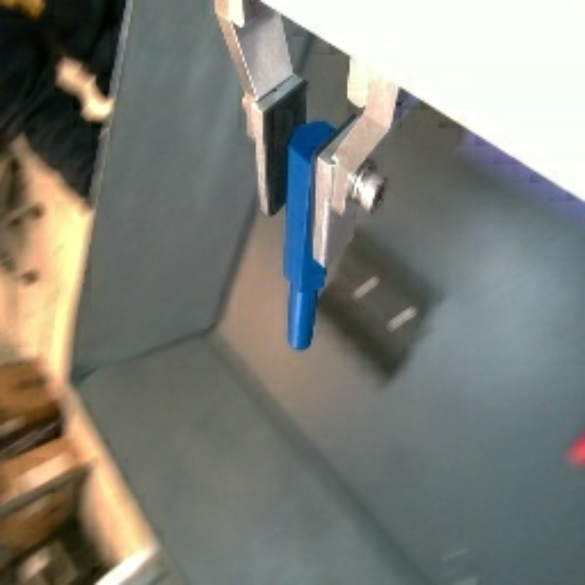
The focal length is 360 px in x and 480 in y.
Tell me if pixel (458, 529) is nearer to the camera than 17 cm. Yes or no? No
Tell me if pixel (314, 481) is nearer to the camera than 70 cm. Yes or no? Yes
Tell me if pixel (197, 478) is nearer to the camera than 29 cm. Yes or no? No
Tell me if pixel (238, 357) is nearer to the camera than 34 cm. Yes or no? No
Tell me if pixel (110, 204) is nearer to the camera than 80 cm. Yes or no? Yes
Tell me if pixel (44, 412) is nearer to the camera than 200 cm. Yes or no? Yes
